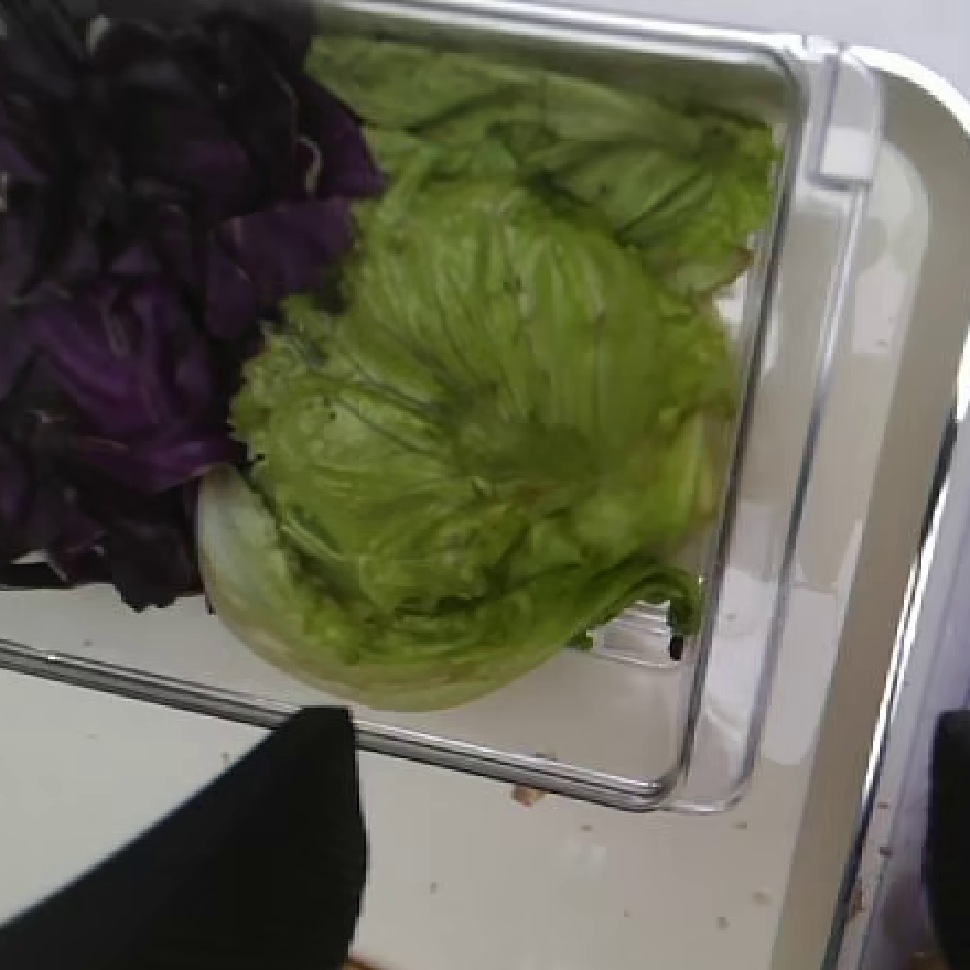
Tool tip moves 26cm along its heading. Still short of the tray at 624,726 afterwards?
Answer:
Nope.
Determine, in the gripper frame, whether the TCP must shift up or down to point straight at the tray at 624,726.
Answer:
Down.
